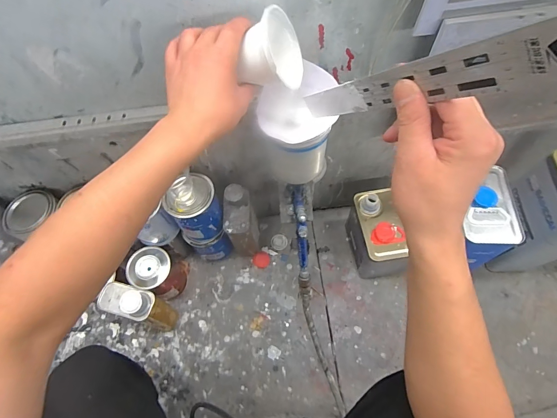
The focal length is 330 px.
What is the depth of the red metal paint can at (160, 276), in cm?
81.5
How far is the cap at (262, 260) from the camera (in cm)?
87.3
